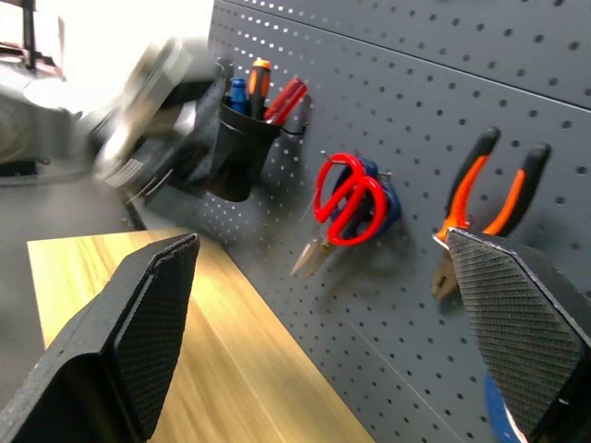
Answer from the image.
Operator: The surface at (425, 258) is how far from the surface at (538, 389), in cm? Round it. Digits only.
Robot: 29
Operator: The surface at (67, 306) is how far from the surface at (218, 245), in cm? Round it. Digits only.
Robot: 27
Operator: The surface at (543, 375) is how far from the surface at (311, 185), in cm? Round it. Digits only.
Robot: 42
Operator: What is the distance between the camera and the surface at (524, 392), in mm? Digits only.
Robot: 72
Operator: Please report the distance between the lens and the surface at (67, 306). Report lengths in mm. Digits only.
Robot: 483
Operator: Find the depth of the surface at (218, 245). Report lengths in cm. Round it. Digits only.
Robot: 69
